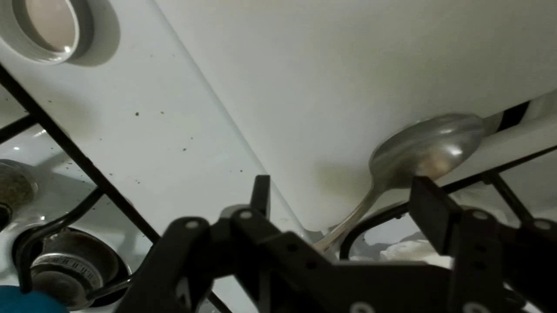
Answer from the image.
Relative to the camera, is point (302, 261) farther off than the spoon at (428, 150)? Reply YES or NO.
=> NO
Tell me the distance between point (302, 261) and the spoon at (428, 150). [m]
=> 0.102 m
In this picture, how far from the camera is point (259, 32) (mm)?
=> 157 mm
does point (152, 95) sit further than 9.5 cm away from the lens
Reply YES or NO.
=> YES
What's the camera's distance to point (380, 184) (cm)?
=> 18.0 cm
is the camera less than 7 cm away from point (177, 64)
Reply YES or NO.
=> NO
